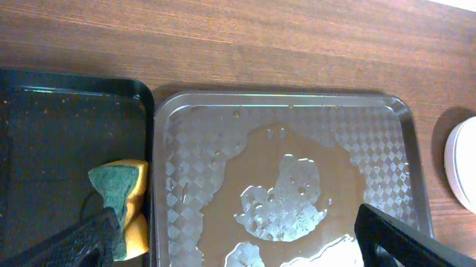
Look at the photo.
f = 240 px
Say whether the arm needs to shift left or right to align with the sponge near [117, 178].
Left.
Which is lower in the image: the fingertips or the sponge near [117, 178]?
The fingertips.
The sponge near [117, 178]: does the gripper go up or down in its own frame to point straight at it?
Down.
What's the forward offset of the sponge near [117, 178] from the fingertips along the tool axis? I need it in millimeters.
114 mm.
